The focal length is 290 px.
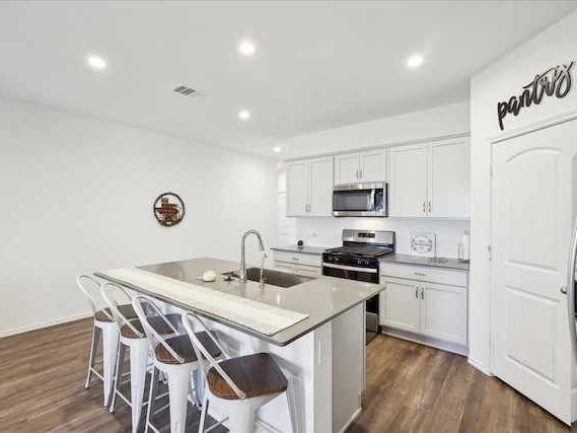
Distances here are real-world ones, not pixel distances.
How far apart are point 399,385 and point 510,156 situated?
2.07 meters

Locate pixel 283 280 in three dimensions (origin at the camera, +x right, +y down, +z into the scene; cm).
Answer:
(-5, 55, 252)

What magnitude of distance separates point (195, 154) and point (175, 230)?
1.39 meters

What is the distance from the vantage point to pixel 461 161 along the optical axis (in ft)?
10.7

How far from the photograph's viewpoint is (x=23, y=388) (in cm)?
240

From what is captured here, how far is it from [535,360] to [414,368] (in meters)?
0.93

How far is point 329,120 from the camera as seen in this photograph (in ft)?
13.0

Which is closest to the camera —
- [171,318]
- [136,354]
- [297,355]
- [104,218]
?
[297,355]

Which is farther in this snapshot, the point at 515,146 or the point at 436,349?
the point at 436,349

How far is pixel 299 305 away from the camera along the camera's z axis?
5.56 ft

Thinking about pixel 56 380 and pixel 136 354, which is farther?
pixel 56 380

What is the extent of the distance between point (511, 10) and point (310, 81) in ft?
5.07

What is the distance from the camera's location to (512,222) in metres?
2.35

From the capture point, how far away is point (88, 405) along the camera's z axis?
2187mm

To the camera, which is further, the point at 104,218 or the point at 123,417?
the point at 104,218

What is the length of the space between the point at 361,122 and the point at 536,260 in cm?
261

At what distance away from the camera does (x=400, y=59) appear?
243 centimetres

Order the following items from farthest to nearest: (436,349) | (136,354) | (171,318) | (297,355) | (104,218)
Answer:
(104,218) → (436,349) → (171,318) → (136,354) → (297,355)

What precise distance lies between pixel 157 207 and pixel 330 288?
141 inches

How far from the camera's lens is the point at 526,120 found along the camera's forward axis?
2221 millimetres

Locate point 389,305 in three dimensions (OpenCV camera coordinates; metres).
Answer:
(1.17, 1.04, 3.43)

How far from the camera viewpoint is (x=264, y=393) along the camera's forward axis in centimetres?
135

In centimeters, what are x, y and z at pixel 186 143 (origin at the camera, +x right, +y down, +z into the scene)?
(-178, -127, 508)
